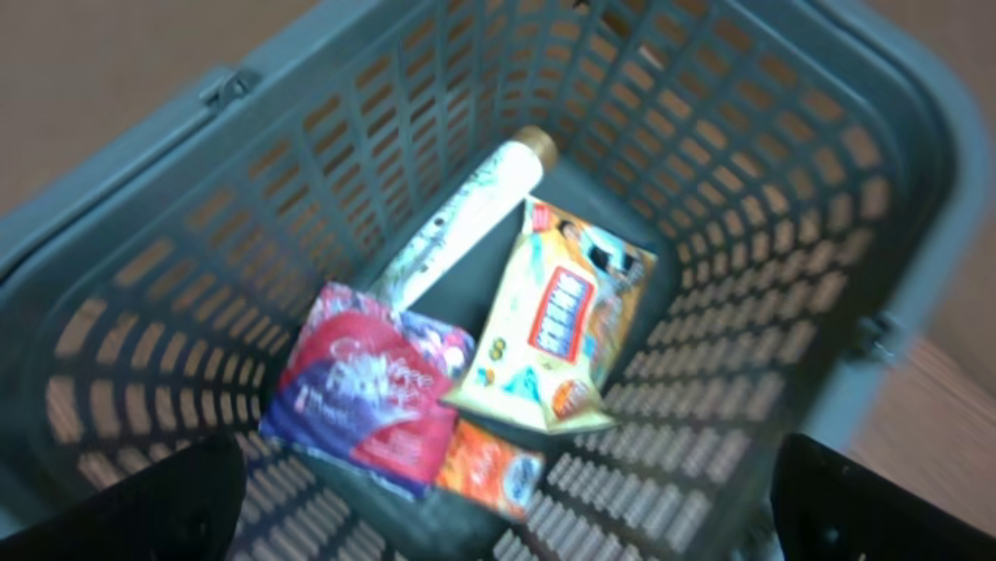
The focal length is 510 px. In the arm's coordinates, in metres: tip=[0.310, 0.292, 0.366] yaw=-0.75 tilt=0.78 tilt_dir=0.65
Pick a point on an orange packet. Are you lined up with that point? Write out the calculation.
Orange packet: pixel (492, 469)
Where the gripper would land if lowered straight down: (430, 446)
Error right in the picture ≈ 0.048 m
Error up in the picture ≈ -0.017 m
Picture right, in the arm's axes = (cos(yaw), sin(yaw)) = (cos(-0.75), sin(-0.75)) = (0.732, -0.682)
Picture up, in the arm's axes = (-sin(yaw), cos(yaw)) = (0.682, 0.732)
Move = error right × picture right + error up × picture up = 0.048 × (0.732, -0.682) + (-0.017) × (0.682, 0.732) = (0.024, -0.045) m
New position = tip + move = (0.310, 0.292) + (0.024, -0.045) = (0.334, 0.247) m
Distance to move = √(0.024² + (-0.045)²) = 0.051 m
Lined up (within 0.02 m)? 0.051 ≥ 0.02, so no
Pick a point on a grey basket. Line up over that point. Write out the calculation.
Grey basket: pixel (766, 131)
Where the gripper would land if lowered straight down: (430, 446)
Error right in the picture ≈ 0.211 m
Error up in the picture ≈ 0.206 m
Picture right, in the arm's axes = (cos(yaw), sin(yaw)) = (cos(-0.75), sin(-0.75)) = (0.732, -0.682)
Picture up, in the arm's axes = (-sin(yaw), cos(yaw)) = (0.682, 0.732)
Move = error right × picture right + error up × picture up = 0.211 × (0.732, -0.682) + 0.206 × (0.682, 0.732) = (0.295, 0.007) m
New position = tip + move = (0.310, 0.292) + (0.295, 0.007) = (0.605, 0.299) m
Distance to move = √(0.295² + 0.007²) = 0.295 m
Lined up already (within 0.02 m)? 0.295 ≥ 0.02, so no
